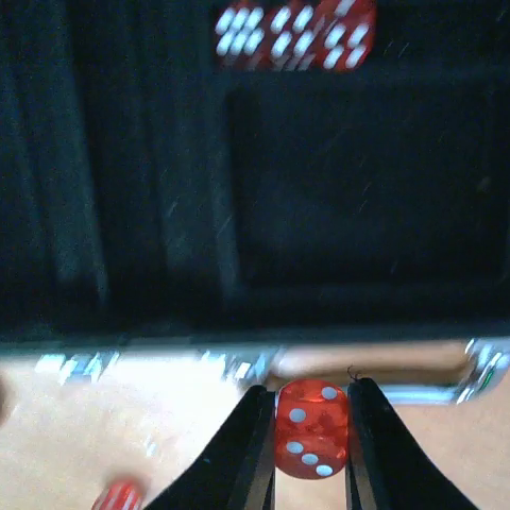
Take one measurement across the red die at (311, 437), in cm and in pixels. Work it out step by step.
Physical size: about 2.1 cm
Endpoints: (311, 379), (311, 478)
Size in pixels = 478 - 379 = 99 px
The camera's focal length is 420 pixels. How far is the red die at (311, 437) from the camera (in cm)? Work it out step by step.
Distance from the camera = focal length * physical size / size in pixels = 420 * 2.1 / 99 = 8.9 cm
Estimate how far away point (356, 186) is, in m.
0.156
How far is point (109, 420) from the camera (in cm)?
18.5
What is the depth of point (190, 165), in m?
0.151
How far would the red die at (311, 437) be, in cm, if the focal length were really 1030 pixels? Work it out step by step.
Distance from the camera = focal length * physical size / size in pixels = 1030 * 2.1 / 99 = 21.8 cm
